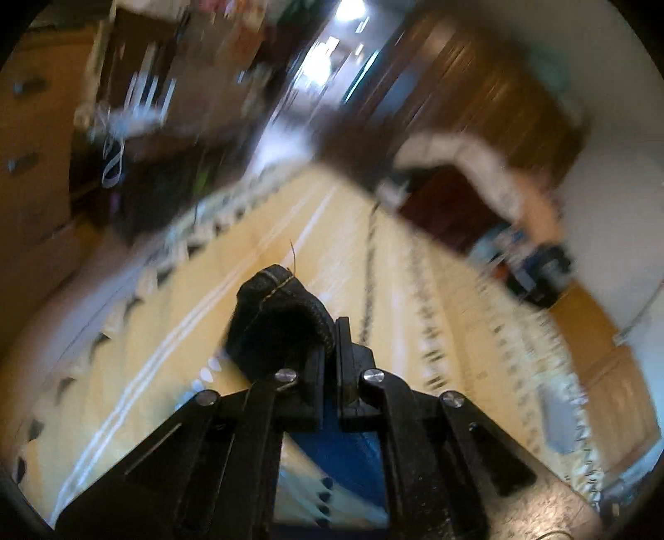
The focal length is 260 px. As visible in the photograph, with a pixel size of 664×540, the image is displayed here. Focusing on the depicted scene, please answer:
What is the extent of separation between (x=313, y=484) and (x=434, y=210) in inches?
56.48

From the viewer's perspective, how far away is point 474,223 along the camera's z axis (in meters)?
1.386

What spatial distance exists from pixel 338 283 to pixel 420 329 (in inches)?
9.16

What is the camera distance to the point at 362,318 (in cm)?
47.9

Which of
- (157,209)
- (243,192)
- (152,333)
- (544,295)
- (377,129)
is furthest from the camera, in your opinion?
(377,129)

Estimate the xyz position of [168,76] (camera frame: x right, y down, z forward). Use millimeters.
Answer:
(-726, -845, 734)

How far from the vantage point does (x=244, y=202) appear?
54.5 cm

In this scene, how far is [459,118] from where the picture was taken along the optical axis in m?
1.432

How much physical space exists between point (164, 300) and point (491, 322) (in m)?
1.095

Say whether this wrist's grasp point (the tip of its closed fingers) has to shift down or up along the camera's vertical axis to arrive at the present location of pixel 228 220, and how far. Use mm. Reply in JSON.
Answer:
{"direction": "up", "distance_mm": 122}

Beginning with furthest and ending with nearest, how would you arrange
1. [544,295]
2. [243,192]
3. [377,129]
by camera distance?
[377,129] → [544,295] → [243,192]

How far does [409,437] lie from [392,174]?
5.260 feet

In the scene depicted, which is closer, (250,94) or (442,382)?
(442,382)

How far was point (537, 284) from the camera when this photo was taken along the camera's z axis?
122.8cm

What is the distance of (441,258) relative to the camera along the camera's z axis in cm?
107.1

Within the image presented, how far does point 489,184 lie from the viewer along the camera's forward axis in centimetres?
125.5

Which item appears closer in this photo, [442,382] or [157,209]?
[442,382]

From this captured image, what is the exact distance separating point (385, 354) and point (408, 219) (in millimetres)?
1106

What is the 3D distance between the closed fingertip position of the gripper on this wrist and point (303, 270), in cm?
36.1

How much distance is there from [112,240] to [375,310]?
103.0 centimetres

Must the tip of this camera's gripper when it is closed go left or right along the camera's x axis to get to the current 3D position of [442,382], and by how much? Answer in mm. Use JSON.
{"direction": "right", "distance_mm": 241}

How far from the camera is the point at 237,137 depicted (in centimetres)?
135.5

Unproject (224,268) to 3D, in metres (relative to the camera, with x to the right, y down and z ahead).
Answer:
(-0.170, 0.006, 0.388)

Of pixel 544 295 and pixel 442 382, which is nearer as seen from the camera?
pixel 442 382

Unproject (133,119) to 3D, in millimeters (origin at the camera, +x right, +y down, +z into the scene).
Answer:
(-829, -614, 704)

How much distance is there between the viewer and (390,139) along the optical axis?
161.2 centimetres

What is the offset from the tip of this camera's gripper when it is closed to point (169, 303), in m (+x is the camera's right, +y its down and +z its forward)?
(-0.214, 0.017, 0.160)
